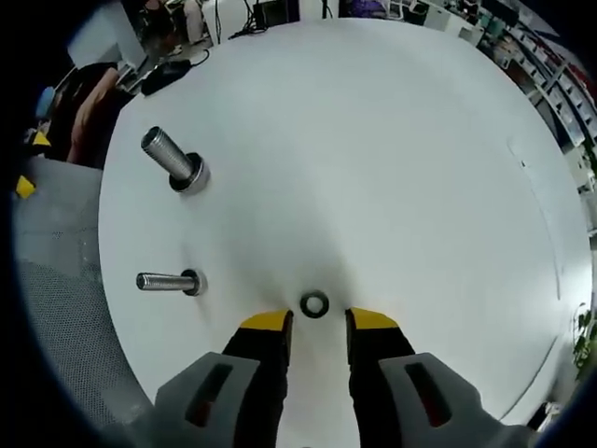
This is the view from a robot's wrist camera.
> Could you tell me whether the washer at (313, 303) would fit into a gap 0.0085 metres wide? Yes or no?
No
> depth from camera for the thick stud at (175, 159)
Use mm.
Depth: 112 millimetres.
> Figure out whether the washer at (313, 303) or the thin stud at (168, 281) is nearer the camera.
That's the thin stud.
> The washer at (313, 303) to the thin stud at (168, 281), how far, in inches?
approx 3.8 inches
